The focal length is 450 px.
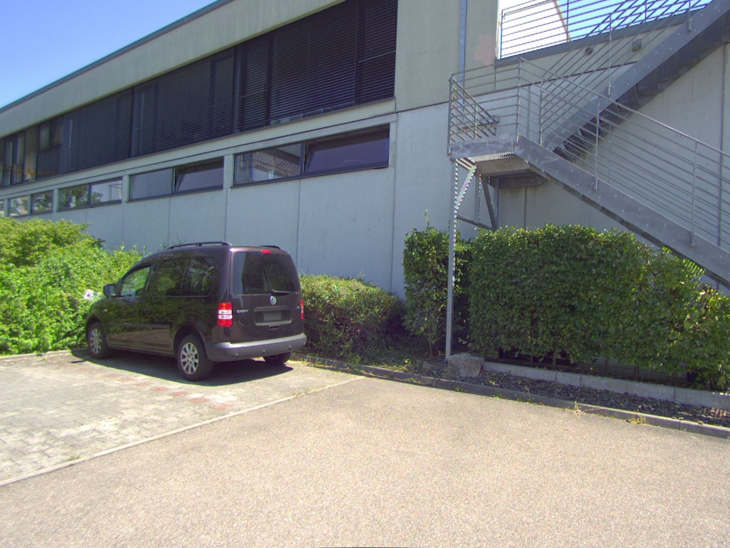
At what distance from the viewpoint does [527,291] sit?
6046 millimetres

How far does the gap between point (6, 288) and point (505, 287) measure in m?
8.25

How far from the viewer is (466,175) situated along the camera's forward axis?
9012mm

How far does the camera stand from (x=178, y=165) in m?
15.9

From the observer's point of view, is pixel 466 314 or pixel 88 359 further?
pixel 88 359

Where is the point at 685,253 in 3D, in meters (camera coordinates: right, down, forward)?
(3.69, -0.23, 5.13)

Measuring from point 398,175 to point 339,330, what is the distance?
4.01m

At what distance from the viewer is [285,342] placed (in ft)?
21.6

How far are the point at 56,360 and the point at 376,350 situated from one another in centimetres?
497

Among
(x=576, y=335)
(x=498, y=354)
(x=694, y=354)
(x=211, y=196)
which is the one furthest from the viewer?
(x=211, y=196)

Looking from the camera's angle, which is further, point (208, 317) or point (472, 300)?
point (472, 300)

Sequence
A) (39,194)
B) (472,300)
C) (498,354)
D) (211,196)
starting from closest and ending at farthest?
(472,300) < (498,354) < (211,196) < (39,194)

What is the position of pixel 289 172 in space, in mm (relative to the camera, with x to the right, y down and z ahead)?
(-1974, -2540, 11806)

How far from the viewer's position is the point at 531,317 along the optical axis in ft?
20.6

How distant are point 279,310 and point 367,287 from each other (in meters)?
2.11

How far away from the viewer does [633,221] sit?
5.42 metres

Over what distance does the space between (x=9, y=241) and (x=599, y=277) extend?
16.1 meters

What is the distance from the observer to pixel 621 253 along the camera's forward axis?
17.8ft

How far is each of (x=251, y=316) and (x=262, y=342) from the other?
1.25 ft

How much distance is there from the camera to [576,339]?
5847 millimetres

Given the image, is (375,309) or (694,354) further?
(375,309)

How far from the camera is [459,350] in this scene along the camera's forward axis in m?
6.58

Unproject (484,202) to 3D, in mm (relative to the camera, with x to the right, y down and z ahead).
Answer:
(2222, -1260, 8291)
